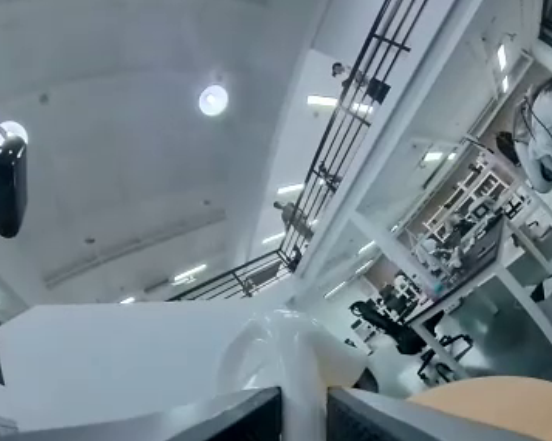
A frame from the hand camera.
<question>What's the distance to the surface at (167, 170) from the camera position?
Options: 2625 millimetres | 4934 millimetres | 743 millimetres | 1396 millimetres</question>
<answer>4934 millimetres</answer>
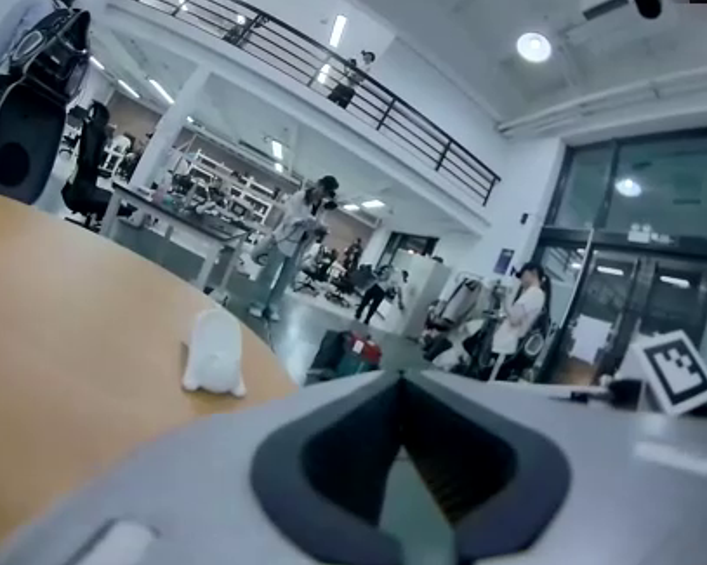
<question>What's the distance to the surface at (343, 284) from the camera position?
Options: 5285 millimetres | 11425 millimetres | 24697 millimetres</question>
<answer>5285 millimetres</answer>
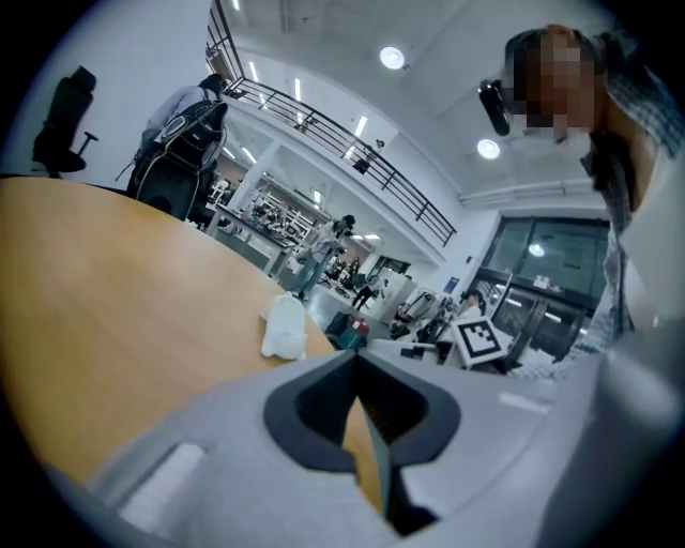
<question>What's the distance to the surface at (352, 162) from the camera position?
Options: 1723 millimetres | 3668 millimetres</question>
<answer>3668 millimetres</answer>
